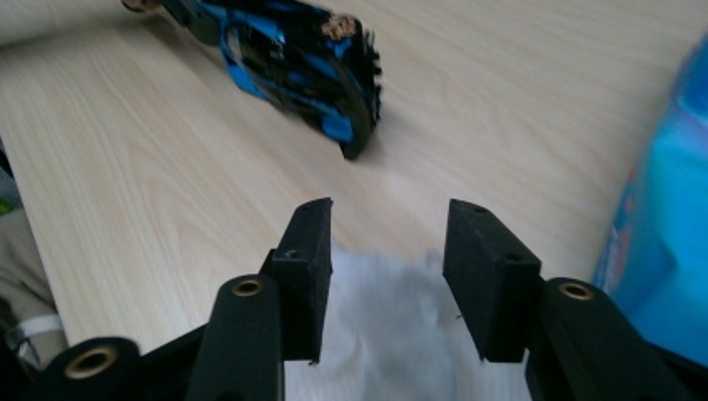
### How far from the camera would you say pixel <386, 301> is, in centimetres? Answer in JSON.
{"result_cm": 16.4}

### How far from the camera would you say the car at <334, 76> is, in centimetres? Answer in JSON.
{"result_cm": 17.7}

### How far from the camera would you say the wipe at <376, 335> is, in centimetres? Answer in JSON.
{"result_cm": 15.6}

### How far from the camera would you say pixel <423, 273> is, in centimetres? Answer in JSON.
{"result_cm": 16.9}

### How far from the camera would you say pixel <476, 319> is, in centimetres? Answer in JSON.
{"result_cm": 8.1}

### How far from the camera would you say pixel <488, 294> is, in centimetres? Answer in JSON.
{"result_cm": 7.5}

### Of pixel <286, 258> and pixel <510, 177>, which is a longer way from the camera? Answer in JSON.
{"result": "pixel <510, 177>"}

